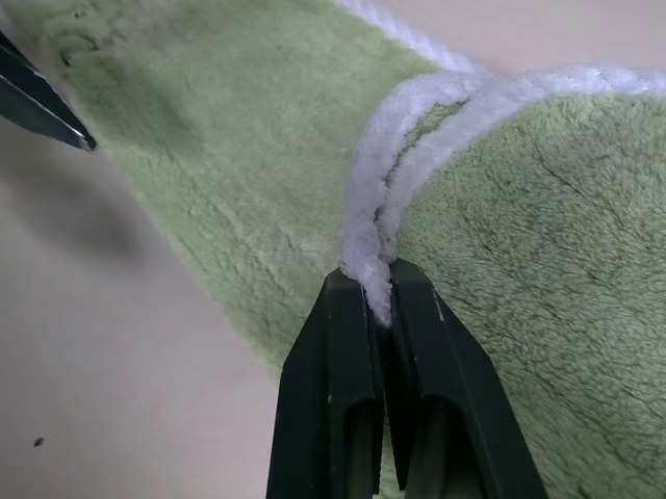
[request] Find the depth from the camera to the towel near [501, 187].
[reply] 4 inches
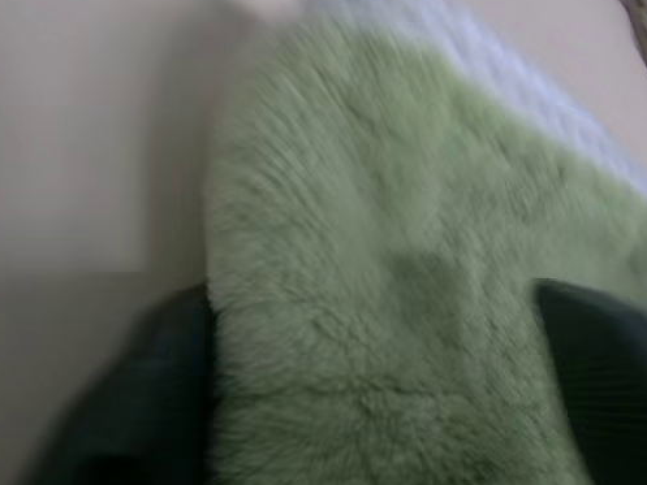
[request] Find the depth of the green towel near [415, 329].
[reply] 4 inches
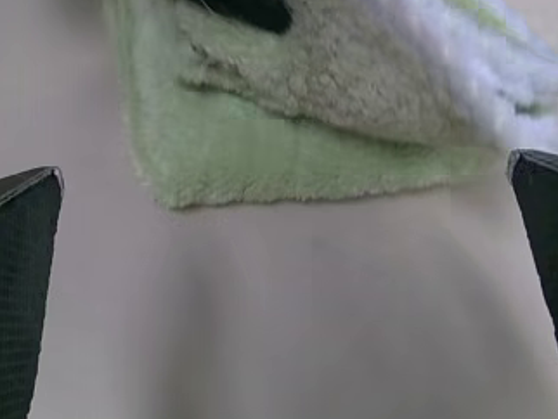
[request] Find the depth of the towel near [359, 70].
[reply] 6 inches
